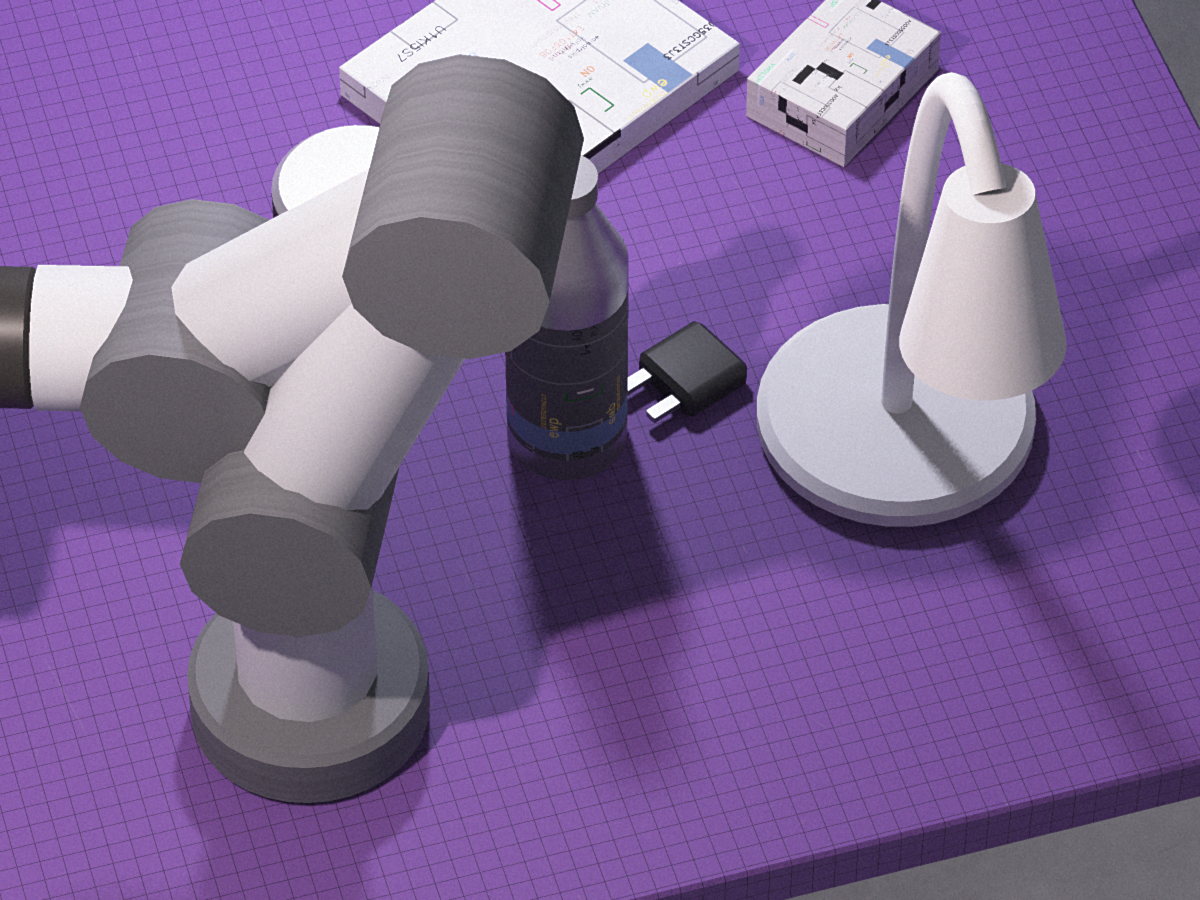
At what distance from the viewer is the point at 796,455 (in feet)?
8.008

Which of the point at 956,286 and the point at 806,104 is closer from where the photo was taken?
the point at 956,286

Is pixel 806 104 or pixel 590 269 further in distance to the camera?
pixel 806 104

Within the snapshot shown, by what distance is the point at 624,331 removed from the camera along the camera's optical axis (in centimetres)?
240.0

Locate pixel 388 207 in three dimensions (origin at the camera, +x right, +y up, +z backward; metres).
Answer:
(-0.085, 0.097, -2.033)

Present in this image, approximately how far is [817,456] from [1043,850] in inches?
37.27

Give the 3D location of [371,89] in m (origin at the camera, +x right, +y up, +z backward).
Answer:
(-0.117, 0.185, -2.593)

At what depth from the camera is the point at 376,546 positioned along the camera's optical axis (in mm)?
2218

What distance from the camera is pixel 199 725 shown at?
2330 mm

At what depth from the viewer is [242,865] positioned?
90.84 inches

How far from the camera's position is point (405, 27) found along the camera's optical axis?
262.2 centimetres

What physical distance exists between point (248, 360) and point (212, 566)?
102mm

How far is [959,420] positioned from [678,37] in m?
0.290

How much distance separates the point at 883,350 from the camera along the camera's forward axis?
2.484 metres

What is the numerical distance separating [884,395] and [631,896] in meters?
0.304

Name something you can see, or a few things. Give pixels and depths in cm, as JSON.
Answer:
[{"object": "box", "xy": [843, 76], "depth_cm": 258.9}]

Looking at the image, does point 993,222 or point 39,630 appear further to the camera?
point 39,630

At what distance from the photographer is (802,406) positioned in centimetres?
246.1
